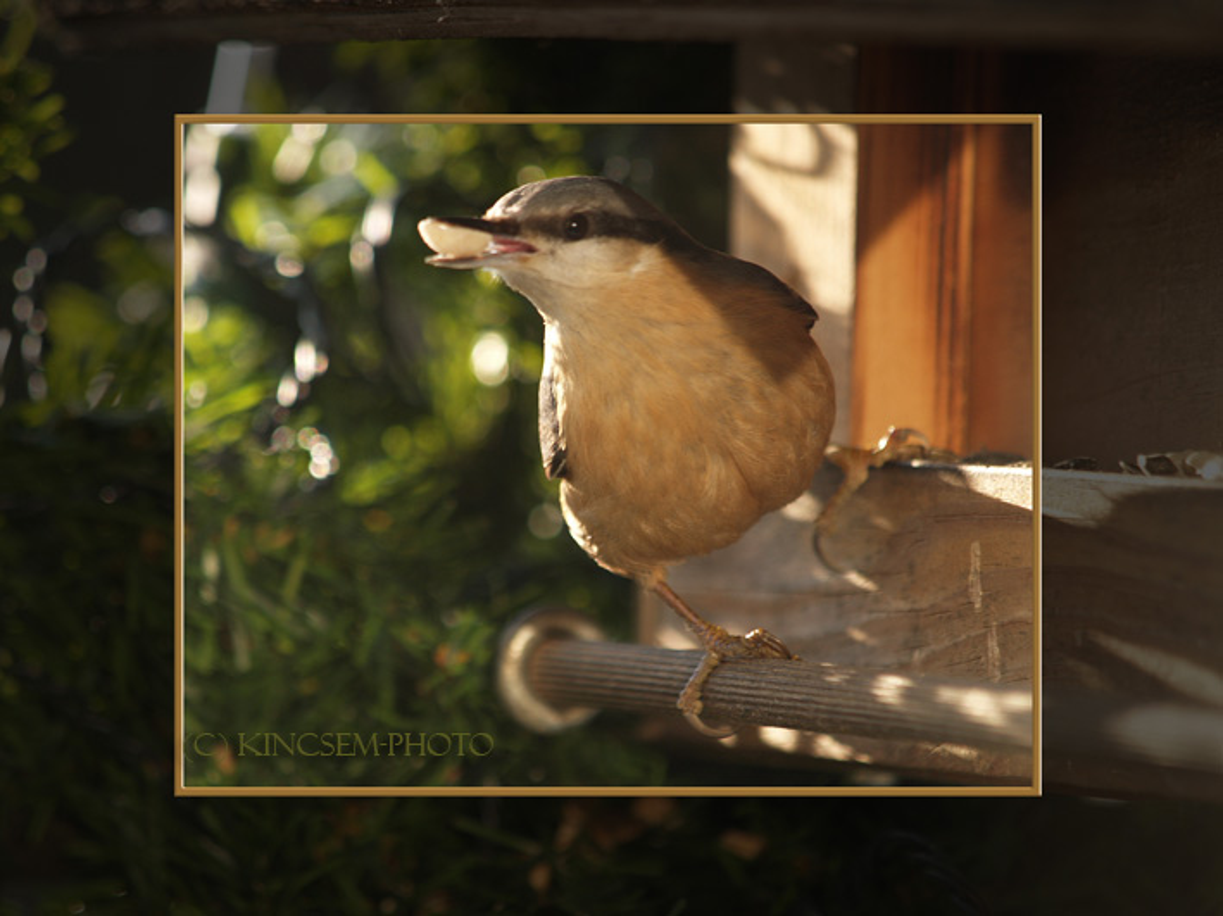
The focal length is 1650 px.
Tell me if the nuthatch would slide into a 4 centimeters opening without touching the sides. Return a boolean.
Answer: False
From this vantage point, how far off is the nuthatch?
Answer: Approximately 31 centimeters.
